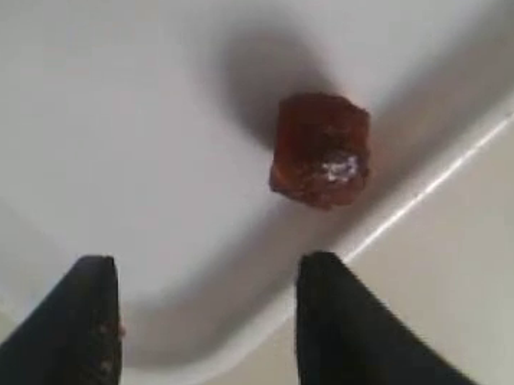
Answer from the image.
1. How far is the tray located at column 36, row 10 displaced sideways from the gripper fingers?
Maybe 38 millimetres to the left.
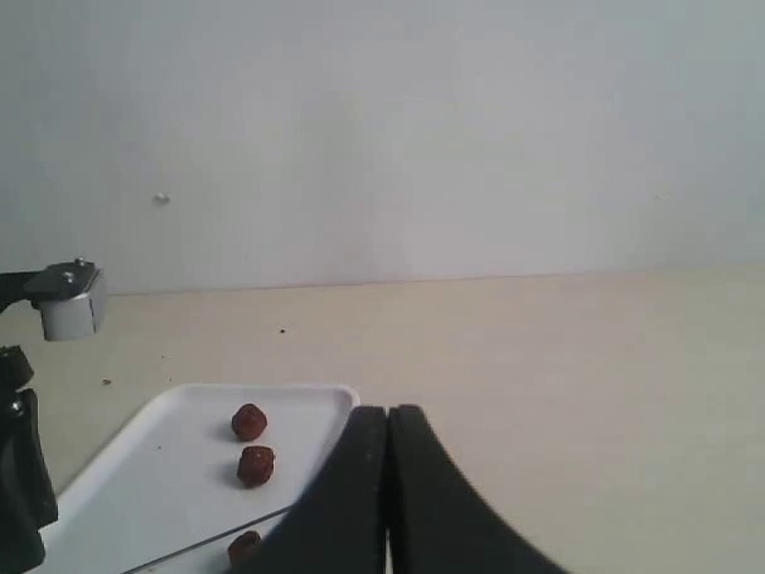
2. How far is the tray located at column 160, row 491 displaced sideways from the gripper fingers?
Maybe 148 millimetres to the left.
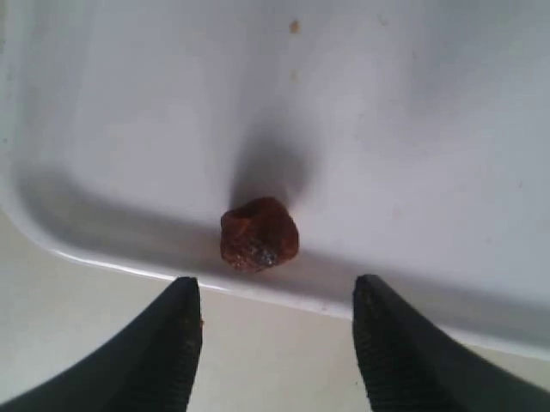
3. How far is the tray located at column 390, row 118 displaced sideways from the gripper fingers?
Maybe 38 millimetres to the right.
